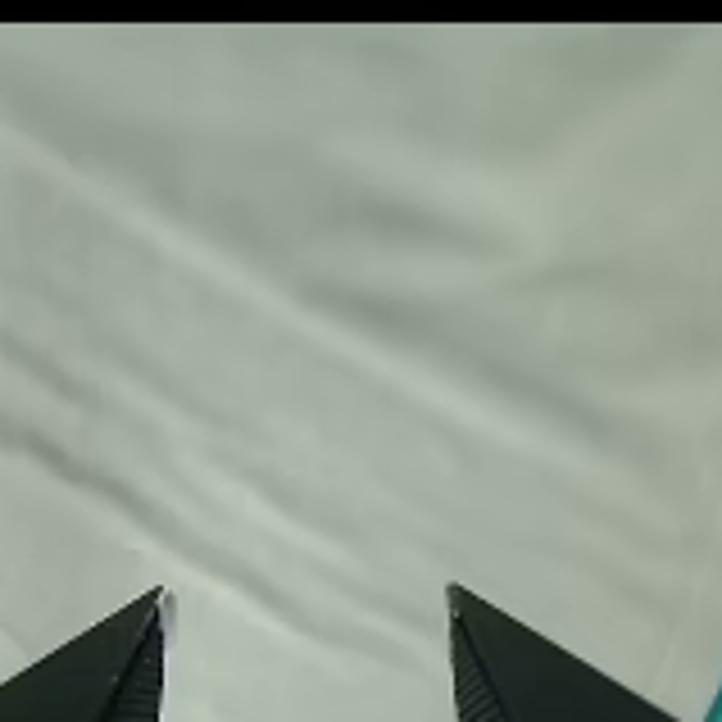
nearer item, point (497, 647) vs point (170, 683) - Point (497, 647).
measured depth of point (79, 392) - 36.4 cm.
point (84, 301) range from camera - 35.4 cm.
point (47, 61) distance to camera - 33.6 cm.
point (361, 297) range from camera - 31.6 cm.
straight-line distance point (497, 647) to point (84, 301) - 25.0 cm.
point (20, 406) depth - 37.7 cm.
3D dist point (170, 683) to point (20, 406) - 12.0 cm.
